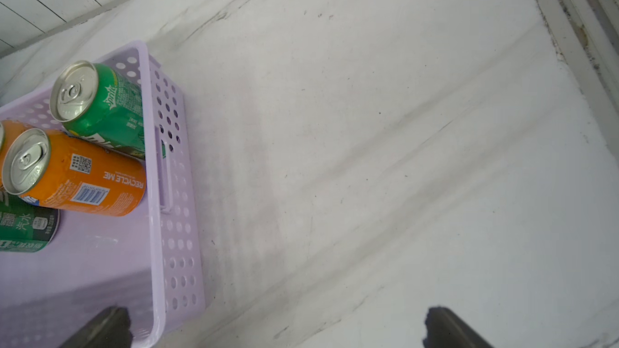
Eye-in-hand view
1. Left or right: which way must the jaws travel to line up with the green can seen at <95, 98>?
Relative to the end effector, the green can seen at <95, 98> falls on the left.
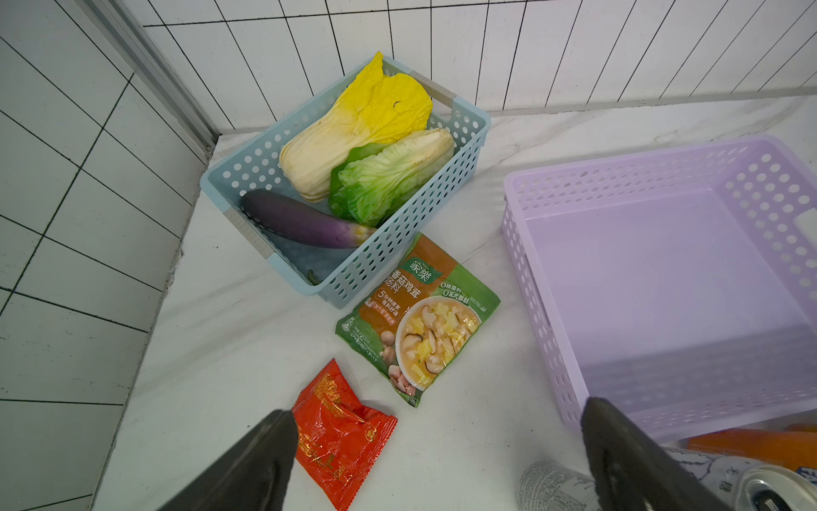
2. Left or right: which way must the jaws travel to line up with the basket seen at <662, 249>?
Relative to the end effector, the basket seen at <662, 249> falls on the right.
